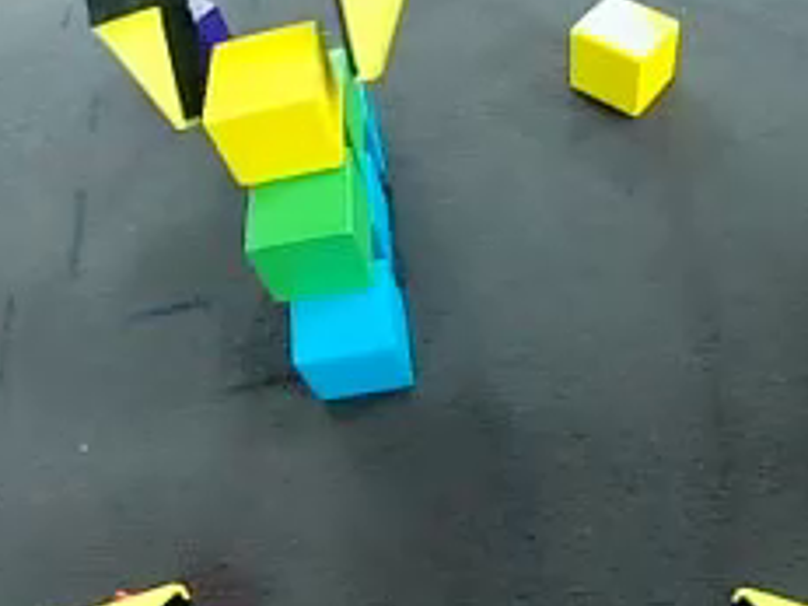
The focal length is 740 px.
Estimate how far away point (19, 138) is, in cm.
31.1
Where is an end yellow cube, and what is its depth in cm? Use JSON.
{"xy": [620, 43], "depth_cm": 24.4}
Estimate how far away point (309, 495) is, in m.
0.22
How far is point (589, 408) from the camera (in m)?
0.22
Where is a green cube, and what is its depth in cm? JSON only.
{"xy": [309, 218], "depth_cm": 19.0}
